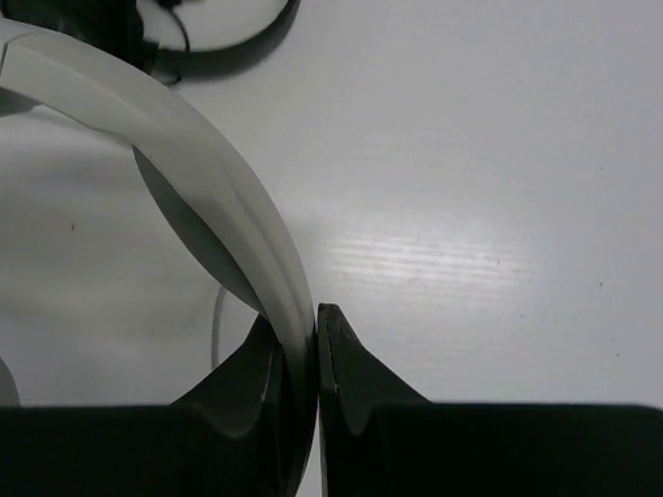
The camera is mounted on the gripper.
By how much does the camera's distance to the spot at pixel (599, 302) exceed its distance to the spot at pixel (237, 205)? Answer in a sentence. The distance from the camera to the spot at pixel (599, 302) minus the distance to the spot at pixel (237, 205) comes out to 216 millimeters.
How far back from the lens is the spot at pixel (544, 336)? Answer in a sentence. The camera depth at the spot at pixel (544, 336) is 316 millimeters.
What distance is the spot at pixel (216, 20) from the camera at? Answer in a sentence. The spot at pixel (216, 20) is at a depth of 306 millimeters.
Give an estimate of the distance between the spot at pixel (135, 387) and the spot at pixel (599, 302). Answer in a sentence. The distance of the spot at pixel (135, 387) from the spot at pixel (599, 302) is about 284 millimeters.
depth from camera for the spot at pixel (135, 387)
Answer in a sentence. From the lens, the spot at pixel (135, 387) is about 300 millimeters away.
